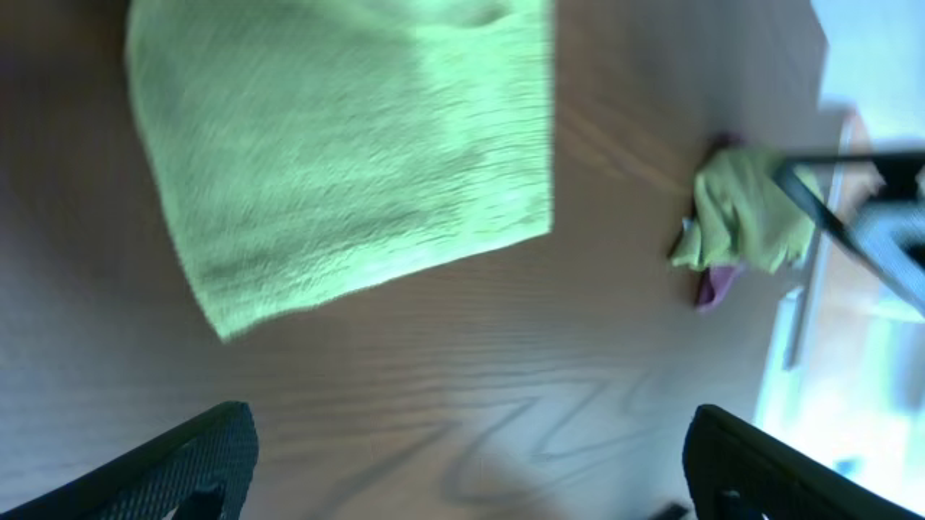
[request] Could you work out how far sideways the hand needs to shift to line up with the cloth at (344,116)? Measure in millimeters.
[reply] Taken left-right from the claw, the cloth at (344,116) is located 53 mm to the left.
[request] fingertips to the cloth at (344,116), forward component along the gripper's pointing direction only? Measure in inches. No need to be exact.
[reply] The fingertips would draw level with the cloth at (344,116) after a forward move of 6 in.
